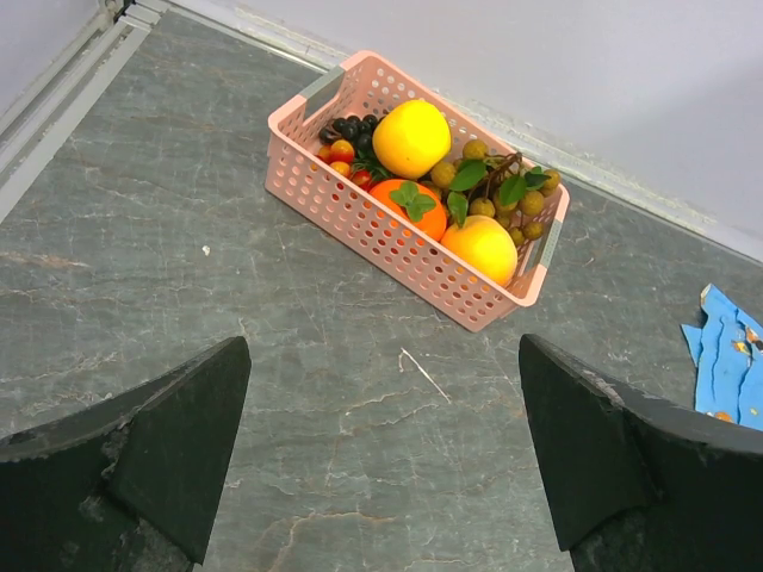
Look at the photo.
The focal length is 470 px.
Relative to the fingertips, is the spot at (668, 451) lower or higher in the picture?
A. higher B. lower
B.
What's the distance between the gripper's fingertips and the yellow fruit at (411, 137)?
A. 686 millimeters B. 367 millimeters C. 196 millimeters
B.
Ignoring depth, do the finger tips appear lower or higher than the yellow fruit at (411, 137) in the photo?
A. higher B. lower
B.
